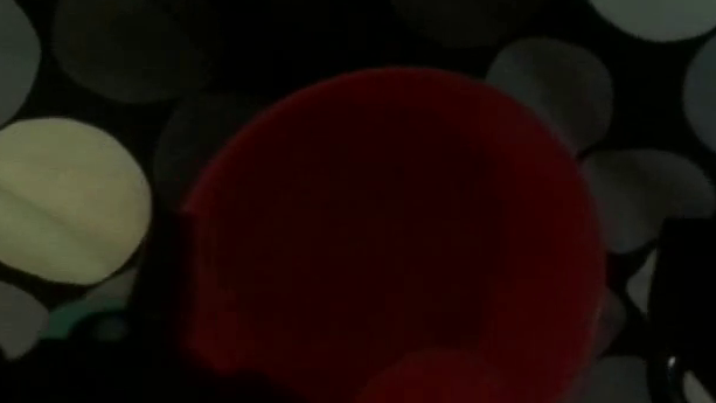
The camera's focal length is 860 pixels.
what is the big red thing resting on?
it's resting on a dark surface with a pattern of pale round spots.
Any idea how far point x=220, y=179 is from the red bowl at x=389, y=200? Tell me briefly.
The distance from point x=220, y=179 to the red bowl at x=389, y=200 is 2.4in.
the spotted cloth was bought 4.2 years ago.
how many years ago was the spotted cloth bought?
4.2 years ago
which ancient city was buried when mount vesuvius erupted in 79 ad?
pompeii
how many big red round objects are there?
there is one big red round object.
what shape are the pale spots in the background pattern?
roughly round
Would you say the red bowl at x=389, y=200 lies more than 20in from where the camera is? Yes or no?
no
